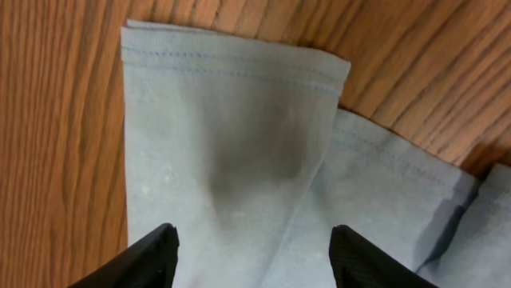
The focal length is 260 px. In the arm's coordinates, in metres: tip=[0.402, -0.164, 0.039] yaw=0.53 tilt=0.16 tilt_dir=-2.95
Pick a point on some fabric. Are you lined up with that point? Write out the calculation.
Fabric: at (259, 167)
Going straight down, the gripper lands at: (265, 179)
Gap right in the picture ≈ -0.003 m
Gap up in the picture ≈ 0.006 m
Picture right, in the arm's axes = (cos(yaw), sin(yaw)) = (cos(0.53), sin(0.53)) = (0.863, 0.506)
Picture up, in the arm's axes = (-sin(yaw), cos(yaw)) = (-0.506, 0.863)
Move = gap right × picture right + gap up × picture up = -0.003 × (0.863, 0.506) + 0.006 × (-0.506, 0.863) = (-0.006, 0.004) m
New position = tip + move = (0.402, -0.164) + (-0.006, 0.004) = (0.396, -0.160) m
Distance to move = √((-0.006)² + 0.004²) = 0.007 m
Lined up (within 0.02 m)? 0.007 < 0.02, so yes
